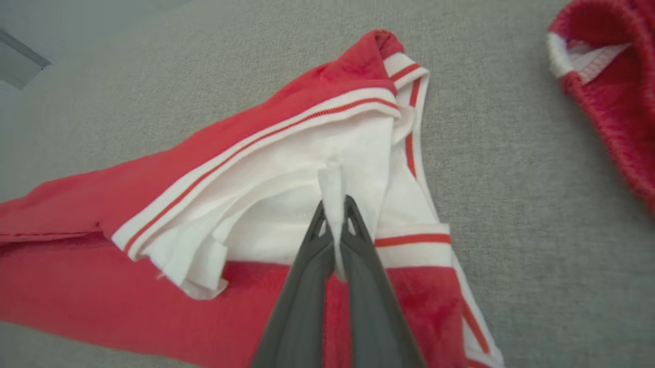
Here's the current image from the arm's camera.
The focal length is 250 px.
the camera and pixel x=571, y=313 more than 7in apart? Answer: Nope
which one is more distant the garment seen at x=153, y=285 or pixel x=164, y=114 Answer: pixel x=164, y=114
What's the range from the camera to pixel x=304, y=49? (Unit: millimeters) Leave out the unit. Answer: 184
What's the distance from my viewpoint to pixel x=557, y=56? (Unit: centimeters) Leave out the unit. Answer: 11.1
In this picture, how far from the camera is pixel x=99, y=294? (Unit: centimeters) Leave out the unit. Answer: 15.6
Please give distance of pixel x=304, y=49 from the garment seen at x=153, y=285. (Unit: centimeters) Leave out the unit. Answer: 18.3
